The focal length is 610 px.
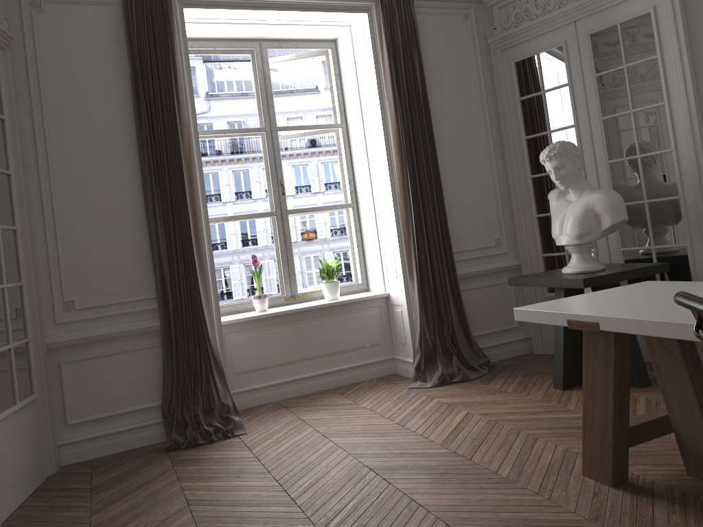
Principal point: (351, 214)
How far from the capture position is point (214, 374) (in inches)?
161

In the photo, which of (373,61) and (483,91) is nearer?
(373,61)

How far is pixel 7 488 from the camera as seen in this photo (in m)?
3.13

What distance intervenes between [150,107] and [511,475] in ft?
10.6

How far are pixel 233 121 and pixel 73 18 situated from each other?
399 centimetres

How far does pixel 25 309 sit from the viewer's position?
3.60 meters

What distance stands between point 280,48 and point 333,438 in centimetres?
333

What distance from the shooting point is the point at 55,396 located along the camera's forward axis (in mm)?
3871

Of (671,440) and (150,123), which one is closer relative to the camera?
(671,440)

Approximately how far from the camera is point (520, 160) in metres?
5.19

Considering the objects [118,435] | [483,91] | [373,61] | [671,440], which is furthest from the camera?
[483,91]

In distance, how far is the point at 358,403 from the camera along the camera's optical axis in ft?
14.3

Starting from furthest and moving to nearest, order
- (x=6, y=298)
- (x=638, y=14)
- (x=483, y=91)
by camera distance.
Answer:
(x=483, y=91), (x=638, y=14), (x=6, y=298)

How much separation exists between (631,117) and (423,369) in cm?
243

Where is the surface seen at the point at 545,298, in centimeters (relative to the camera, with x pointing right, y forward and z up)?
(163, 511, -71)

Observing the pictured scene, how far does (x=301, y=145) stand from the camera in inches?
328

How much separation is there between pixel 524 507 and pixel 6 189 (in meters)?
3.24

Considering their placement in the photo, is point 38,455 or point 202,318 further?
point 202,318

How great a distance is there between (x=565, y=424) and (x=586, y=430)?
781 millimetres

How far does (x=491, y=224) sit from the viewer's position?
527 centimetres

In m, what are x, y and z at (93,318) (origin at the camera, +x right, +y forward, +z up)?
(-1.70, 3.99, -0.69)

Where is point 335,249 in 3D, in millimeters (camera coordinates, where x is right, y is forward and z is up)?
(-222, 8335, -483)

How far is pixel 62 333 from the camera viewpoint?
3.92 metres
